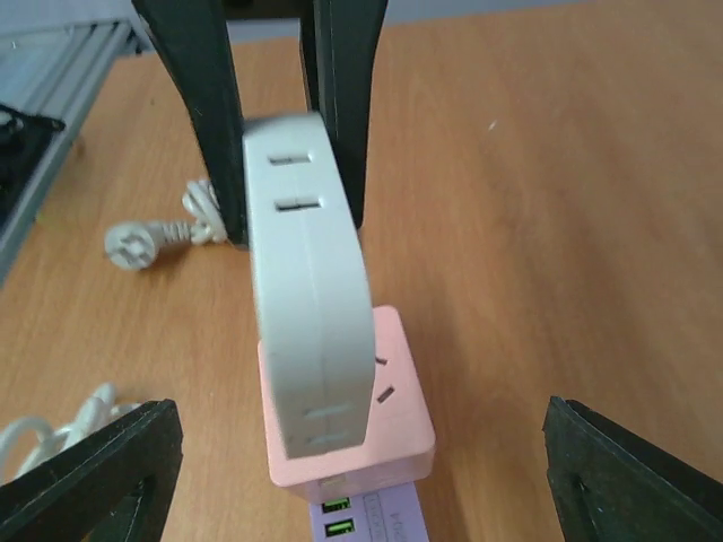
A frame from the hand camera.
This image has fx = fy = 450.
Query: Straight-line distance, pixel (637,378) to pixel (130,255)?
1. 16.9 centimetres
2. 8.7 centimetres
3. 32.7 centimetres
4. 63.4 centimetres
Result: 3. 32.7 centimetres
Query: what is distance between pixel (175,497) and pixel (546,220)
1. 7.9 centimetres
2. 29.2 centimetres
3. 15.2 centimetres
Result: 2. 29.2 centimetres
Query: What's the distance from my viewpoint to pixel (175,497)?
1. 23.3 centimetres
2. 73.7 centimetres
3. 41.5 centimetres
Result: 1. 23.3 centimetres
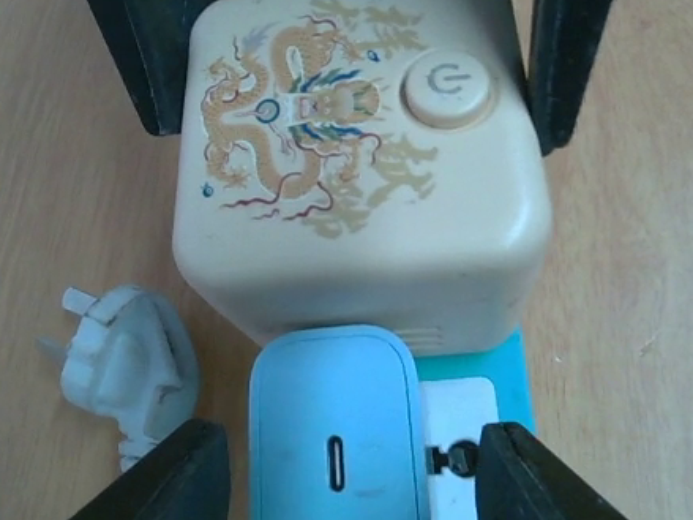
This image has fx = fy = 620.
Query: Straight-line distance, pixel (603,424) to pixel (512,440)?
1. 14.3 centimetres
2. 8.3 centimetres
3. 4.8 centimetres
Result: 2. 8.3 centimetres
Query: what is distance between pixel (550,373) and pixel (302,100)
1. 10.7 centimetres
2. 29.6 centimetres
3. 17.8 centimetres
Result: 1. 10.7 centimetres
Query: What's the distance from my viewpoint to pixel (603,424)?
1. 15.8 centimetres
2. 26.3 centimetres
Result: 1. 15.8 centimetres
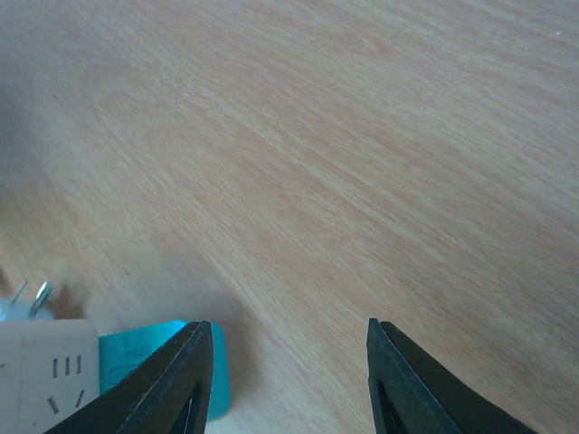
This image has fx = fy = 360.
Query: Straight-line distance, pixel (14,136) to pixel (177,299)?
1. 23.7 centimetres
2. 52.1 centimetres
3. 251.0 centimetres
4. 114.4 centimetres
Result: 1. 23.7 centimetres
Query: what is distance between pixel (338,391) and pixel (450,214)
1. 10.2 centimetres
2. 7.1 centimetres
Result: 1. 10.2 centimetres
Query: What's the distance from my viewpoint to pixel (323,280)?
1. 9.0 centimetres
2. 18.6 centimetres
Result: 2. 18.6 centimetres
